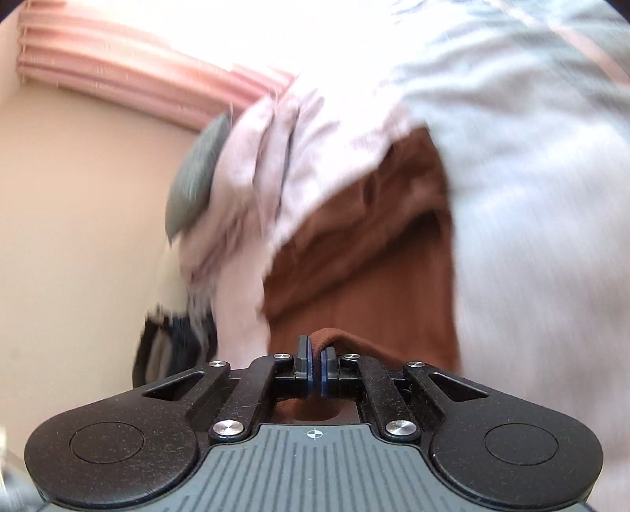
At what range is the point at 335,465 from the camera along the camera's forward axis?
48 mm

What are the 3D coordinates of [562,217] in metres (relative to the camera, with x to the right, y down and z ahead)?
(0.196, -0.045, 0.168)

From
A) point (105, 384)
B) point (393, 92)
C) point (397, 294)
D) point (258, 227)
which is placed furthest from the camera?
point (105, 384)

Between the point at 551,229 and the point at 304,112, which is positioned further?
the point at 304,112

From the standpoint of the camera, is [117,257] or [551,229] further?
[117,257]

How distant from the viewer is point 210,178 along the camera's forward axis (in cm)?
79.8

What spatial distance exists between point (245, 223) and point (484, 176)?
638mm

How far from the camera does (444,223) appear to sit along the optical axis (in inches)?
11.01

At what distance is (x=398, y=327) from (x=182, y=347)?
2.470 ft

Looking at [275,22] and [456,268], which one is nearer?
[456,268]

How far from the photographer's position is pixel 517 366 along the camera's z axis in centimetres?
17.5

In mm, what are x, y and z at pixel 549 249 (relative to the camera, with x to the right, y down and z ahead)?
(182, -20, 175)

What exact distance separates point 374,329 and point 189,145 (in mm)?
1952

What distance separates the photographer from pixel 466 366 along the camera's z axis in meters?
0.21

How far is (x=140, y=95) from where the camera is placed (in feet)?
4.54

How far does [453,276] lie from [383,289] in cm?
9.9

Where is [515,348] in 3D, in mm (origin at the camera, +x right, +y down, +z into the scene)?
(152, 56, 181)

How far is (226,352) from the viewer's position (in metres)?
0.78

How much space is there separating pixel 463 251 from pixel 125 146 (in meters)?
2.00

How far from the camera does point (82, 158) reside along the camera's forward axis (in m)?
1.29

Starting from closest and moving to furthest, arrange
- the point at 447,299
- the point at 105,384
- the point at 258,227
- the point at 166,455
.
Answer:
the point at 166,455 < the point at 447,299 < the point at 258,227 < the point at 105,384

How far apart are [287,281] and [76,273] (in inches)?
51.55

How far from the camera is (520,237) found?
0.20 meters
